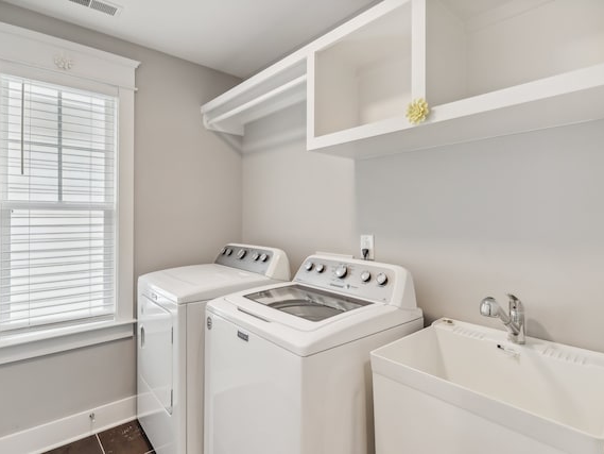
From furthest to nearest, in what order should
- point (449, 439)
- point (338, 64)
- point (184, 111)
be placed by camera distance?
point (184, 111), point (338, 64), point (449, 439)

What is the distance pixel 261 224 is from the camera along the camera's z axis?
259 centimetres

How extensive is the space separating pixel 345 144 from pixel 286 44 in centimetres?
113

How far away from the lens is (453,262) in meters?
1.50

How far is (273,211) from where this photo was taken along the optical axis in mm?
2475

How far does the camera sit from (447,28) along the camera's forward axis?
1.30 m

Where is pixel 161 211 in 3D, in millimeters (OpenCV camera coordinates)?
(-990, -113, 2344)

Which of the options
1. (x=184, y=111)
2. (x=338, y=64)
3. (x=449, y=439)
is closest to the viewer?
(x=449, y=439)

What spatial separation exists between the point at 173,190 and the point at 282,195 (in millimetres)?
792

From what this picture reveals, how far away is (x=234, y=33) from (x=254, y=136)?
29.7 inches

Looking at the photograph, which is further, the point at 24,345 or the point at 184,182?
the point at 184,182

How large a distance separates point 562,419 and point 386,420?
561mm

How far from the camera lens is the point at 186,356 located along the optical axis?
5.20 ft

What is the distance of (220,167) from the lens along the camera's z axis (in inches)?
104

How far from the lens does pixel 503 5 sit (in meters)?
1.29

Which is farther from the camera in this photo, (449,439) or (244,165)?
(244,165)

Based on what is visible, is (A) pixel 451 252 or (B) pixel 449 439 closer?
(B) pixel 449 439

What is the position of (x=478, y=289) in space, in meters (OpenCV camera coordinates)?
(0.75, 0.27, 1.42)

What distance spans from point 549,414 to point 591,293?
0.43 m

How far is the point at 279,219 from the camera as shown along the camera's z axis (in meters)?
2.42

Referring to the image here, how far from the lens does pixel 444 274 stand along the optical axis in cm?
154

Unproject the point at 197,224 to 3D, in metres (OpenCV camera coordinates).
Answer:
(-0.79, -0.02, 2.52)

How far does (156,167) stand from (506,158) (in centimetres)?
209
